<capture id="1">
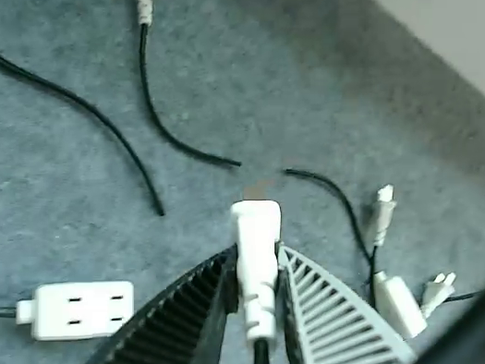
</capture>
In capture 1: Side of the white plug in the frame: left.
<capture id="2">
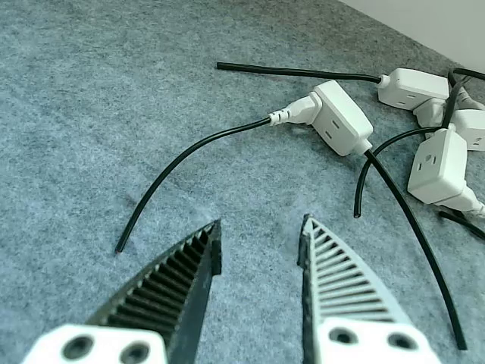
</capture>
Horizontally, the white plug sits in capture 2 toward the right.
